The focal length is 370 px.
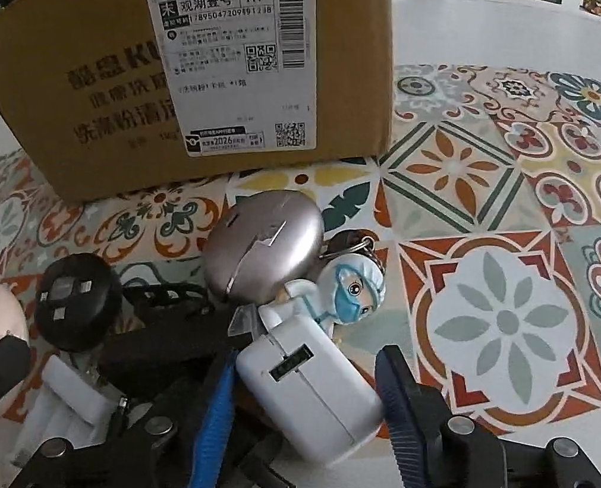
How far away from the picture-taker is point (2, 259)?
0.736 feet

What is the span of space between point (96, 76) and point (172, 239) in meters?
0.102

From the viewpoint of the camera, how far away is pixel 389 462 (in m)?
0.118

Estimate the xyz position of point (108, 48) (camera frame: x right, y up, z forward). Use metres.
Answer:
(-0.093, 0.096, 0.142)

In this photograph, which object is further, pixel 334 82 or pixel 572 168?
pixel 572 168

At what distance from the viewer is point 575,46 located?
1.041 feet

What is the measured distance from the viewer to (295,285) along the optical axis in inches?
5.56

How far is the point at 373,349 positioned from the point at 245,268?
0.063 meters

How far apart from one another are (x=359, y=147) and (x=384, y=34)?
6.9 centimetres

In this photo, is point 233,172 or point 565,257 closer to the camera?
point 565,257

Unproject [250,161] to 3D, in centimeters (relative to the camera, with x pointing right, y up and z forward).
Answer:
(-2.9, 4.8, 21.0)

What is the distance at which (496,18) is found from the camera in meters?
0.368

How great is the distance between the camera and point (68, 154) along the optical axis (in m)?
0.195

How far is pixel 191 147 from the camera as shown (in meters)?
0.196

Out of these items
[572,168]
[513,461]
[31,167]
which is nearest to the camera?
[513,461]

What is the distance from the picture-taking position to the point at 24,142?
183mm

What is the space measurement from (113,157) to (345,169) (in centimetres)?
14.2

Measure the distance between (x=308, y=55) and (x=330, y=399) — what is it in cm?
14.1

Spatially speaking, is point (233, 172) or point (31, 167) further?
point (31, 167)

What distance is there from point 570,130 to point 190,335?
28.9cm

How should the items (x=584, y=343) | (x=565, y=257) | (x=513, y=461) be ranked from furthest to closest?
(x=565, y=257)
(x=584, y=343)
(x=513, y=461)

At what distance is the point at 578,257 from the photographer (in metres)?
0.154

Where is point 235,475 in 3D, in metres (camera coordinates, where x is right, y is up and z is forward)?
(-0.022, -0.075, 0.101)
